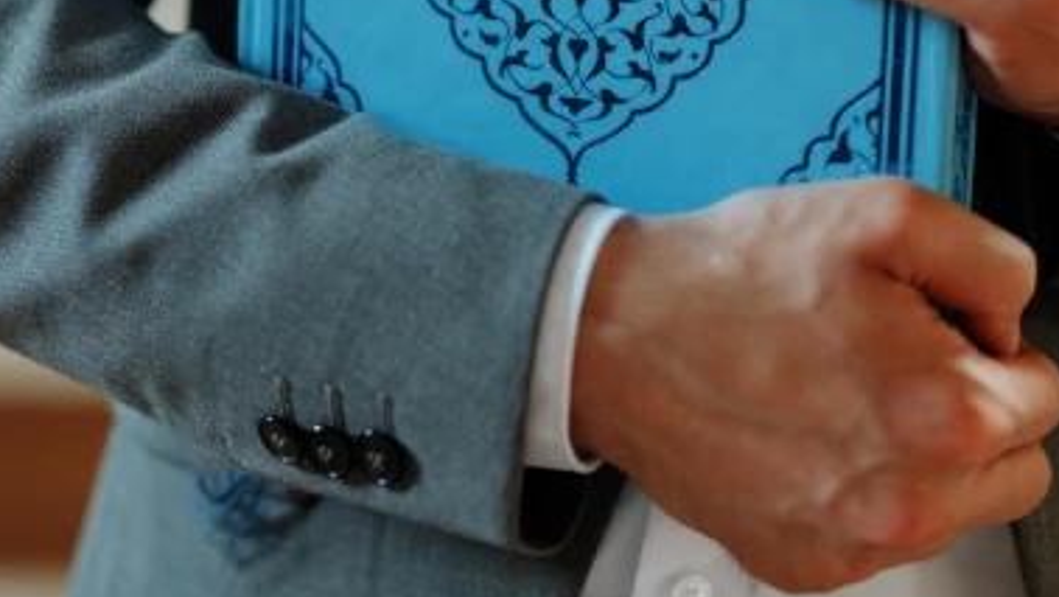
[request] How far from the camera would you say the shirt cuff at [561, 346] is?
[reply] roughly 79.4 centimetres
